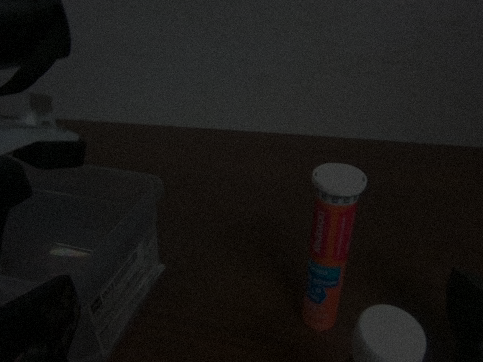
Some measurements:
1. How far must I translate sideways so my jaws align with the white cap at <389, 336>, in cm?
My estimate is 6.1 centimetres right.
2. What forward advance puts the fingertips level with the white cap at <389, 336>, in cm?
Estimated 3.5 centimetres.
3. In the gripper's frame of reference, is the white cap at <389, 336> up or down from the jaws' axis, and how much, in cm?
Should be 5.8 centimetres down.
